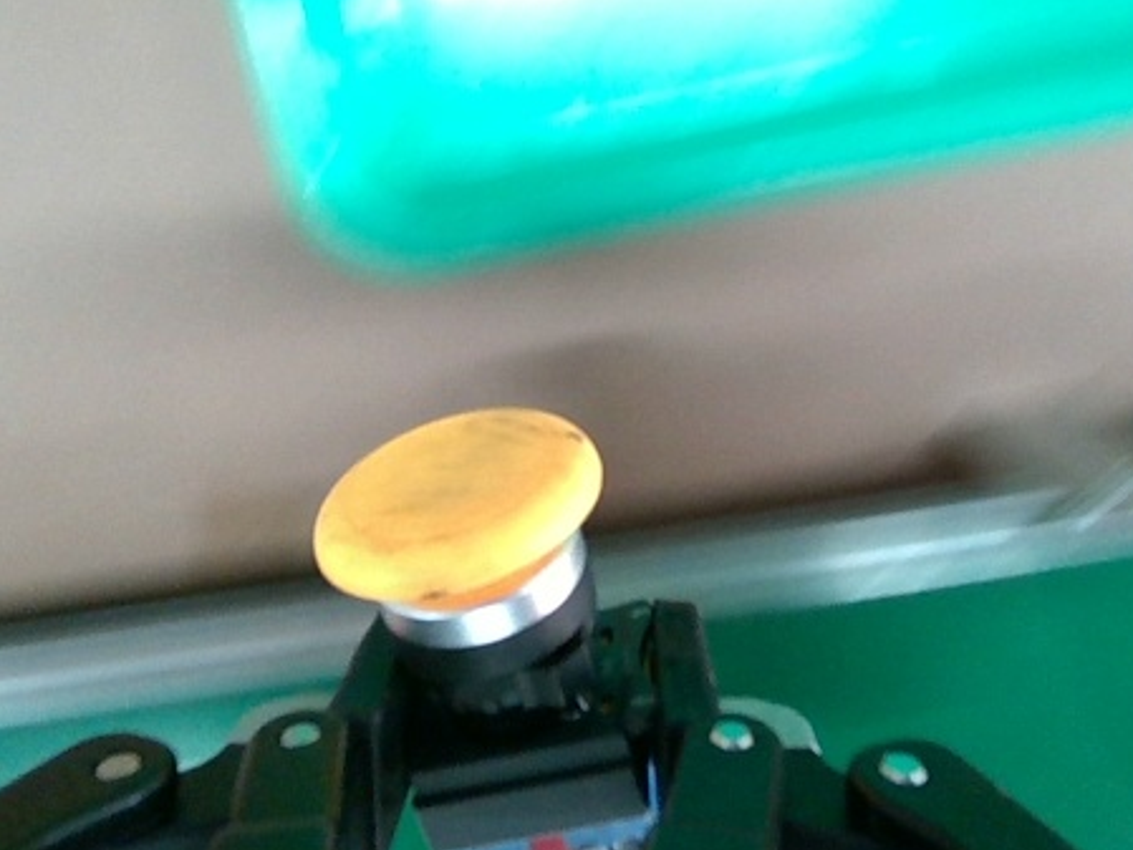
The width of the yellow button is 1.6 inches.
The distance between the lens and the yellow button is 5.2 inches.
